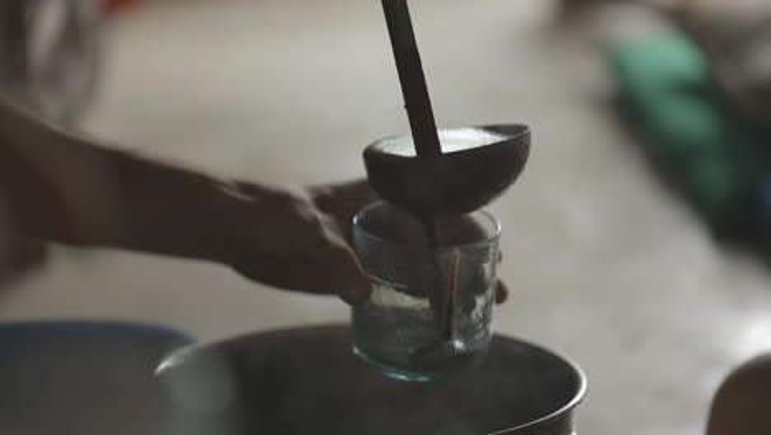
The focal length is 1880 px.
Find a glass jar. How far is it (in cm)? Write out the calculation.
Pixel: (425, 292)
Endpoints: (415, 379), (437, 219)
Size in the image = sqrt((437 - 415)^2 + (379 - 219)^2) = 162 px
Physical size ≈ 8.9 cm
Depth = focal length * physical size / size in the image = 1880 * 8.9 / 162 = 103.3 cm
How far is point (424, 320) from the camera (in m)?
1.027
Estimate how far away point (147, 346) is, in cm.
118.4
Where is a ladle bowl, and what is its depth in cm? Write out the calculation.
Pixel: (448, 170)
Endpoints: (369, 182), (528, 155)
Size in the image = sqrt((528 - 369)^2 + (182 - 155)^2) = 161 px
Physical size ≈ 8.5 cm
Depth = focal length * physical size / size in the image = 1880 * 8.5 / 161 = 99.3 cm
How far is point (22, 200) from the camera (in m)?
1.197
